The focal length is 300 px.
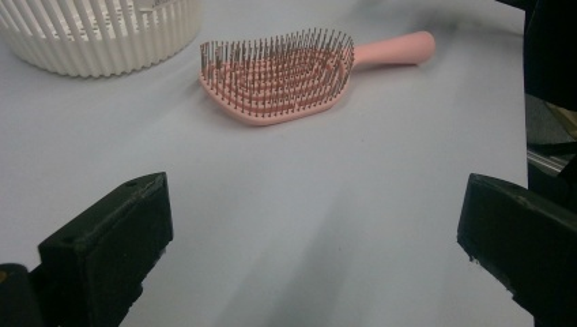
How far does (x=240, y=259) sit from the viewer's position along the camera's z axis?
0.495 feet

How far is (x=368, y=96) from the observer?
255 millimetres

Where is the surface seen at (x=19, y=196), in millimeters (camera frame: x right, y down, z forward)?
(-141, 17, 154)

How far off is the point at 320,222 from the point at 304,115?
0.288 ft

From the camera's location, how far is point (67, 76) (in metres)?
0.213

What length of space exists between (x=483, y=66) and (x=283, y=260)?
317mm

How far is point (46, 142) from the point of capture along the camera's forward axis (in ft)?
0.579

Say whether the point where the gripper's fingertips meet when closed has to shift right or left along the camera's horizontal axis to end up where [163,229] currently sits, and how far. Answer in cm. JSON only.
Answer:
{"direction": "left", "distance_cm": 4.7}

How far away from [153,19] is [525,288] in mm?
241

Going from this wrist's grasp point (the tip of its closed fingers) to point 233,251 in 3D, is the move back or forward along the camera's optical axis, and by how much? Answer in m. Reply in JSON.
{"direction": "forward", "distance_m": 0.039}

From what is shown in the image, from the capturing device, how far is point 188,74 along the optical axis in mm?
235

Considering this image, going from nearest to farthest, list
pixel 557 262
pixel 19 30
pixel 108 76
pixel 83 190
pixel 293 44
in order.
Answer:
pixel 557 262, pixel 83 190, pixel 19 30, pixel 108 76, pixel 293 44

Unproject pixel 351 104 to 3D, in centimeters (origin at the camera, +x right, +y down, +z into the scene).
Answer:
(5.2, -4.9, 24.4)

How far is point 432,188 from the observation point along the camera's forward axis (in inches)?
7.89

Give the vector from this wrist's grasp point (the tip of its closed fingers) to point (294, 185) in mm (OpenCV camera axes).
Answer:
(-6, 6, 71)

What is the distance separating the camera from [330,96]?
0.754ft

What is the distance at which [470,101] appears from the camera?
0.901ft

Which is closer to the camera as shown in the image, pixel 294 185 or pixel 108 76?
pixel 294 185

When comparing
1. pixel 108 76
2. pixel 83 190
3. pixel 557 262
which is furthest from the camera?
pixel 108 76

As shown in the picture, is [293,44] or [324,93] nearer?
[324,93]

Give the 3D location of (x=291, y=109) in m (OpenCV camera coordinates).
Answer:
(0.002, -0.040, 0.219)

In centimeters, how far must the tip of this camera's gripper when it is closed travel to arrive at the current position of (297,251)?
6.0

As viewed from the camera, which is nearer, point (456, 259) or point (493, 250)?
point (493, 250)

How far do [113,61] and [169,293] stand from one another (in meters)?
0.165

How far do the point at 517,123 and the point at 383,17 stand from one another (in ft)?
0.640

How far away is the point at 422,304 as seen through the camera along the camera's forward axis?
151mm

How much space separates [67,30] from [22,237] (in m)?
0.126
